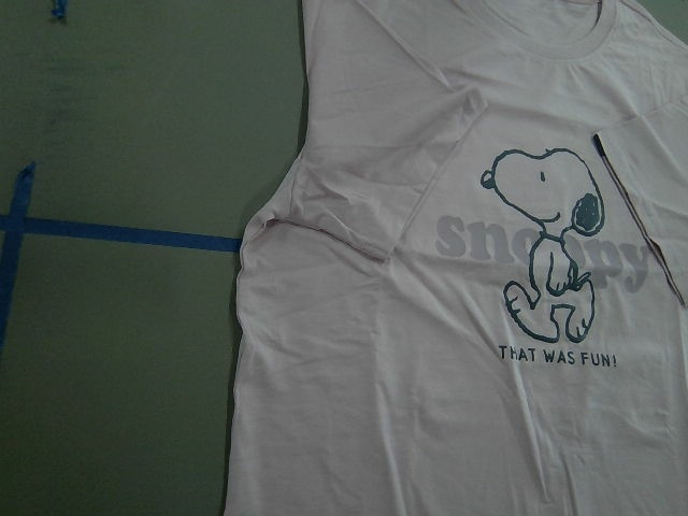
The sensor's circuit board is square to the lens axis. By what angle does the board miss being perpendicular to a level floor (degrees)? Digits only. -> 70
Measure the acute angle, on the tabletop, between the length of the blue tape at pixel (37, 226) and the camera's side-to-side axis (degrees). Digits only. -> 2
